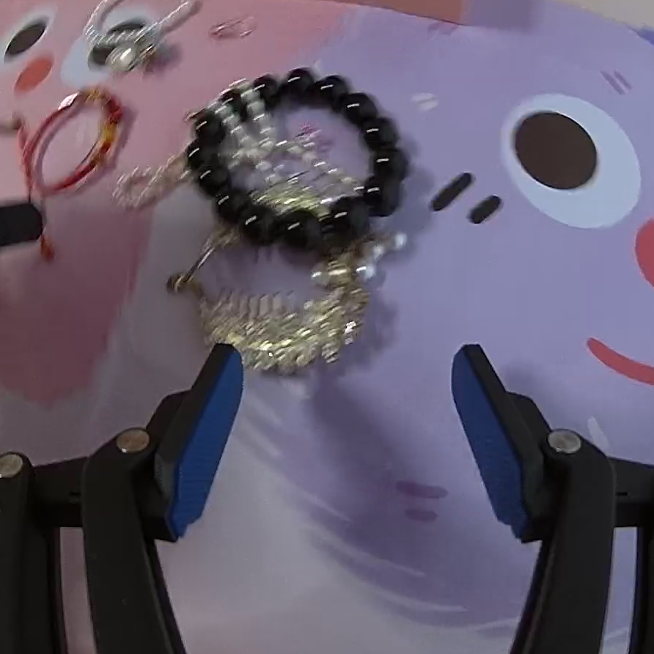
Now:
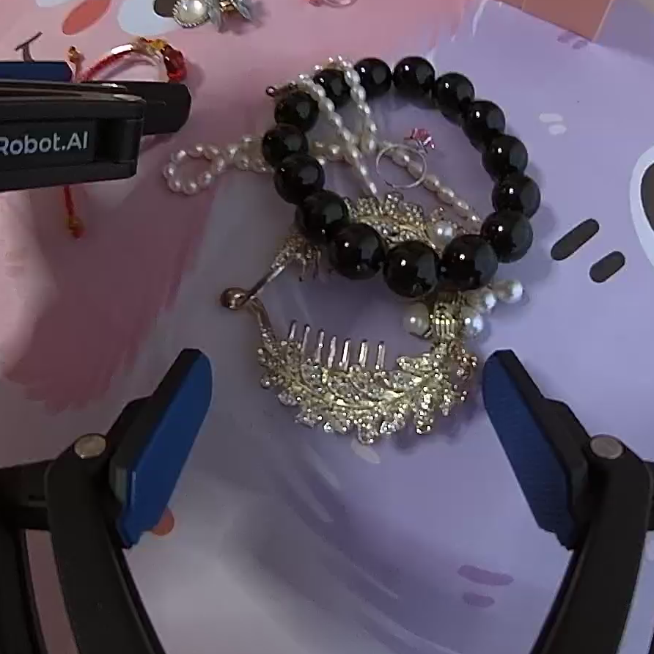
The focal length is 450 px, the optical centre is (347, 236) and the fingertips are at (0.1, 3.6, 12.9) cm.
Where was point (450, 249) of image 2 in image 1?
[330, 212]
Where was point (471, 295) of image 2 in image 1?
[360, 247]
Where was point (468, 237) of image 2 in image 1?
[346, 200]
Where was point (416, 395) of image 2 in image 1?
[322, 330]
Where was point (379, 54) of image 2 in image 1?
[271, 71]
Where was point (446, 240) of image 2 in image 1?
[328, 205]
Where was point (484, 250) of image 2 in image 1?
[357, 208]
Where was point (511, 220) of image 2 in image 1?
[383, 183]
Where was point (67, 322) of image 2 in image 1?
[49, 330]
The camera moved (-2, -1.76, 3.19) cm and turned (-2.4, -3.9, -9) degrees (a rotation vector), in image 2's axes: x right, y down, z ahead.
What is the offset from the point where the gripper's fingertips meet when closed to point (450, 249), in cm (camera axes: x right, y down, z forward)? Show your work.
Match in image 1: (330, 212)
Lens distortion: small
Corrected for the turn = (330, 212) rotated by (2.4, 3.9, 9) degrees = (366, 193)
Disparity in x = 366 − 450 = -84 px
Pixels from centre = 366 − 347 = 19 px
Depth = (focal length × move right − pixels from centre × move ahead) ÷ disparity = (450 × (-2) − 19 × 3.19) ÷ (-84) = (-900 − 60.61) ÷ (-84) = -960.61 ÷ (-84) = 11.4 cm
Right of the camera = (x − centre x) × depth ÷ focal length = (450 − 347) × 11.4 ÷ 450 = 2.6 cm
Down from the camera = (y − centre y) × depth ÷ focal length = (249 − 236) × 11.4 ÷ 450 = 0.3 cm
From the fingertips = (right, down, depth) − fingertips = (2.6, 0.3, 11.4) − (0.1, 3.6, 12.9) = (2.5, -3.3, -1.5) cm
Between the fingers? no
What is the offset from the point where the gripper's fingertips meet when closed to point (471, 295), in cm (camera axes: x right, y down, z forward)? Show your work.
Match in image 1: (360, 247)
Lens distortion: small
Corrected for the turn = (360, 247) rotated by (2.4, 3.9, 9) degrees = (390, 233)
Disparity in x = 390 − 471 = -81 px
Pixels from centre = 390 − 347 = 43 px
Depth = (focal length × move right − pixels from centre × move ahead) ÷ disparity = (450 × (-2) − 43 × 3.19) ÷ (-81) = (-900 − 137.17) ÷ (-81) = -1037.17 ÷ (-81) = 12.8 cm
Right of the camera = (x − centre x) × depth ÷ focal length = (471 − 347) × 12.8 ÷ 450 = 3.5 cm
Down from the camera = (y − centre y) × depth ÷ focal length = (295 − 236) × 12.8 ÷ 450 = 1.7 cm
From the fingertips = (right, down, depth) − fingertips = (3.5, 1.7, 12.8) − (0.1, 3.6, 12.9) = (3.4, -1.9, -0.1) cm
Between the fingers? no
